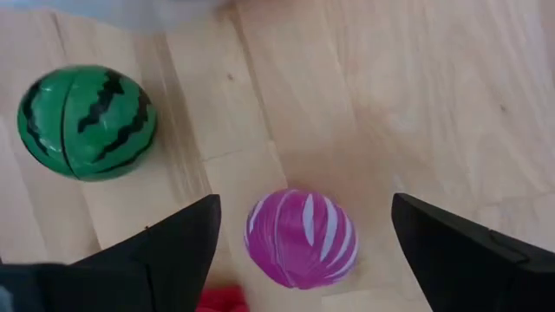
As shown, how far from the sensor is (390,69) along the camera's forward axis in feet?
0.483

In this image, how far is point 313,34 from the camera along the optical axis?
0.503ft

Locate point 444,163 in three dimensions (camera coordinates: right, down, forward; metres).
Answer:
(0.087, 0.003, 0.147)

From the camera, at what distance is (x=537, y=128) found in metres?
0.137

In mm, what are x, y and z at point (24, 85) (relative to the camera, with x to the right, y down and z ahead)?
(-177, -50, 195)

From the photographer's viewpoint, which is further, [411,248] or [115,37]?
[115,37]

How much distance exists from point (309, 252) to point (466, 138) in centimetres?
10.1

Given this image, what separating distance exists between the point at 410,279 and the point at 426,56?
4.74 inches

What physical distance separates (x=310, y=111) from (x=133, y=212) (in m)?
0.134

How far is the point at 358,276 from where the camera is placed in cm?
16.1

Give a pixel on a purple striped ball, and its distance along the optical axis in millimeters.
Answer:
(300,240), 117 millimeters

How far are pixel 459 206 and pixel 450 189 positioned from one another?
10 millimetres

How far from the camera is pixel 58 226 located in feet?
0.658

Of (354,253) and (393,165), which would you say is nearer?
(354,253)

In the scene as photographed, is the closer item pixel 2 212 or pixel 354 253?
pixel 354 253

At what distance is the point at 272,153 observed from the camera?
0.164 metres

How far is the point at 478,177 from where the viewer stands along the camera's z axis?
0.144 meters

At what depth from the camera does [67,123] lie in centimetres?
12.2
